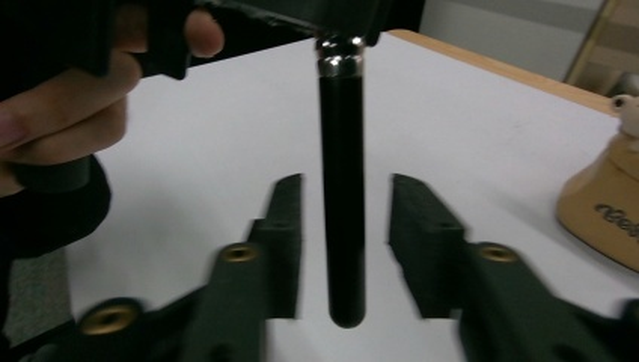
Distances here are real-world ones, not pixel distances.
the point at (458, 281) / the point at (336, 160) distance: 38mm
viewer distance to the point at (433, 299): 76mm
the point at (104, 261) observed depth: 220mm
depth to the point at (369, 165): 293mm
